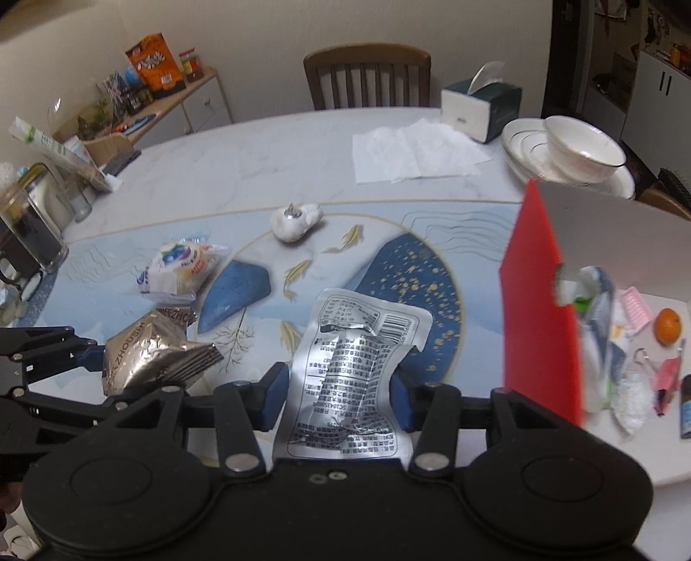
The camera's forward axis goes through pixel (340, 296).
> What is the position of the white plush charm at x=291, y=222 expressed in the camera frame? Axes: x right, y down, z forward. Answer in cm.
(-4.8, -7.5, 32.8)
